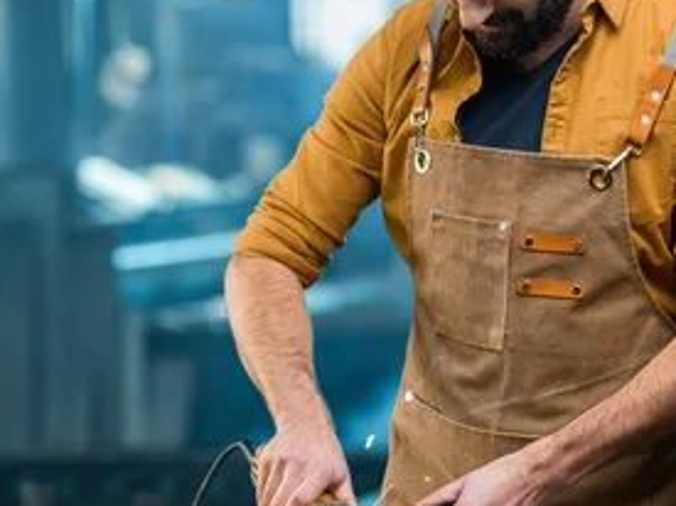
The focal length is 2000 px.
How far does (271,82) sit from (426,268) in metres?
5.05

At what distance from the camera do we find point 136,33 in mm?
7365

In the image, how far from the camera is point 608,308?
2.22m

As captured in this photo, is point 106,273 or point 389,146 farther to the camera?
point 106,273

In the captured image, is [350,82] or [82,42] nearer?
[350,82]

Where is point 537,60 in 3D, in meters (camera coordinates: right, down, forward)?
(0.23, -0.22, 2.28)

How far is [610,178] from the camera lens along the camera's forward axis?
218cm

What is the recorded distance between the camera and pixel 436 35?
91.6 inches

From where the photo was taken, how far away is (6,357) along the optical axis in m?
6.82

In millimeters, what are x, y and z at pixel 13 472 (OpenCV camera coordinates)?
(-794, 539, 4992)

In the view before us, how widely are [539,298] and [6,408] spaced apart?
15.8 feet

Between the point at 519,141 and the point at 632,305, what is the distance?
227 mm

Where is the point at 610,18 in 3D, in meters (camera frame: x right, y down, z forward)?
(0.30, -0.26, 2.21)

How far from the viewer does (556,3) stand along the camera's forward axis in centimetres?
221

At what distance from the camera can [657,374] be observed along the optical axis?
2117 millimetres

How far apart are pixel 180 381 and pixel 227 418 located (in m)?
0.35

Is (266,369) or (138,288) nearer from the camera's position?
(266,369)

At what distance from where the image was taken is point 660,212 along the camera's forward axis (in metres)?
2.19

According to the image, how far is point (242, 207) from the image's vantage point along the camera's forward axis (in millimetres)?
7336

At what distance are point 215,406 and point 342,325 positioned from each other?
556mm

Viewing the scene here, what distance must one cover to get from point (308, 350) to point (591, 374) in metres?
0.35
